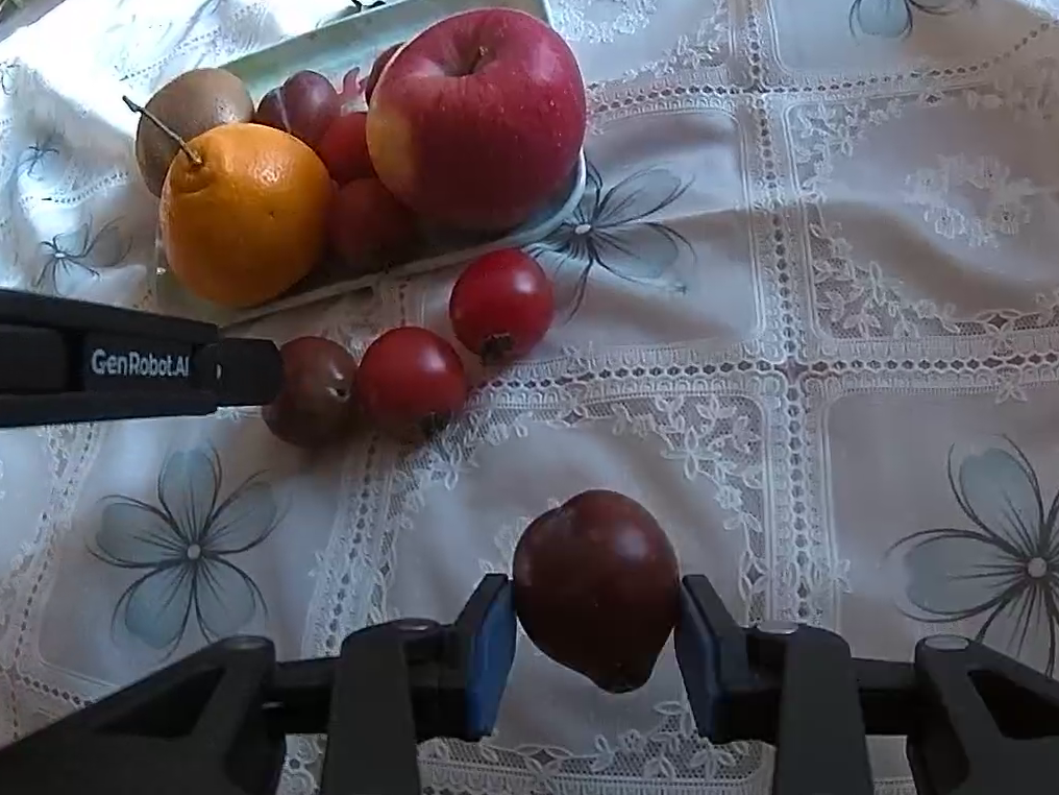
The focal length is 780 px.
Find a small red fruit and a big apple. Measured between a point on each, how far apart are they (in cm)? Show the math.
Small red fruit: at (503, 294), depth ≈ 23.6 cm
Big apple: at (479, 106), depth ≈ 22.1 cm
Gap across the image ≈ 5.7 cm
Depth gap = 23.6 − 22.1 = 1.5 cm
Distance = √(gap across the image² + depth gap²) = √(5.7² + 1.5²) = 5.9 cm
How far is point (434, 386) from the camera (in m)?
0.229
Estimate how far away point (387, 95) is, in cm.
23.1
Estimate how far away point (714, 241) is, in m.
0.252
